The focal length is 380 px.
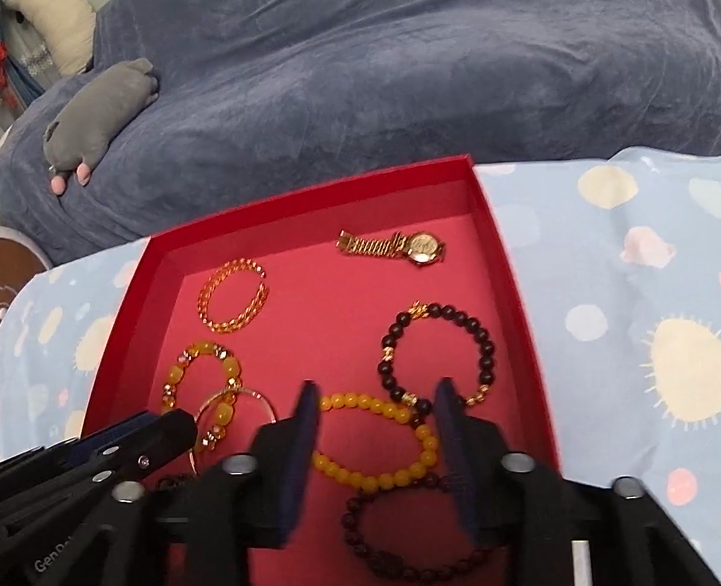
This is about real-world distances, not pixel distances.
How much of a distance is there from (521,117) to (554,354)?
1.837 feet

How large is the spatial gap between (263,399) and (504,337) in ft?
0.44

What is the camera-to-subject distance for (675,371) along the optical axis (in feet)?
0.47

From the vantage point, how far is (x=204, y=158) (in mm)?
702

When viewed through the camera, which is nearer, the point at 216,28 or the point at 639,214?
the point at 639,214

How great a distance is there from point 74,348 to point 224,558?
1.179 feet

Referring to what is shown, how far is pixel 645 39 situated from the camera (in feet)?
1.50

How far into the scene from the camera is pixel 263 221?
0.25m

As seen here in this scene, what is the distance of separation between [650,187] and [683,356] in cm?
13.7

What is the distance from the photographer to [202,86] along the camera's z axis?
0.86 meters

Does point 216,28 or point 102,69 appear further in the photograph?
point 102,69

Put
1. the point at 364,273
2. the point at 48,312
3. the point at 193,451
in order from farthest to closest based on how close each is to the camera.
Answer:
the point at 48,312, the point at 364,273, the point at 193,451

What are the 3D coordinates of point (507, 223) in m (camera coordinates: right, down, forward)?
(0.096, -0.046, 0.234)

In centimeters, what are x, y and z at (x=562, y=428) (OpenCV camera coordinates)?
(9.3, 6.3, 15.0)

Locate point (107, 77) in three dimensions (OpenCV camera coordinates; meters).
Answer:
(-0.765, -0.645, 0.818)

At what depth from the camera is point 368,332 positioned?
21.4cm

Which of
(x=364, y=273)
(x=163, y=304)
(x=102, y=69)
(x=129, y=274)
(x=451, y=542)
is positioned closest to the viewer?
(x=451, y=542)

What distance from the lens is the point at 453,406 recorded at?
103 mm

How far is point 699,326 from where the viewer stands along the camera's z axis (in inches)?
5.85

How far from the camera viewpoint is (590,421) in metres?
0.15

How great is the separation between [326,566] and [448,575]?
5.5cm

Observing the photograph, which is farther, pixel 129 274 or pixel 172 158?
pixel 172 158

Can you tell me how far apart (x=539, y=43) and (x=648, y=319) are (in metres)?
0.61
